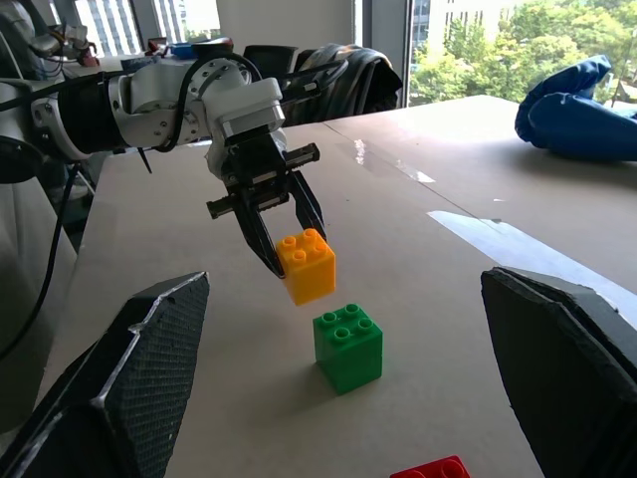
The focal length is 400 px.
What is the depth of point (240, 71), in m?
0.33
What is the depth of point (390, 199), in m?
0.46
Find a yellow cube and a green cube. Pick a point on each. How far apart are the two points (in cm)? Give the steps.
Yellow cube: pixel (307, 265), depth ≈ 26.5 cm
Green cube: pixel (347, 345), depth ≈ 21.9 cm
Offset in the image plane ≈ 4.7 cm
Depth offset = 26.5 - 21.9 = 4.6 cm
Straight-line distance = √(offset in the image plane² + depth offset²) = √(4.7² + 4.6²) = 6.6 cm
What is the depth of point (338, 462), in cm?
20.2
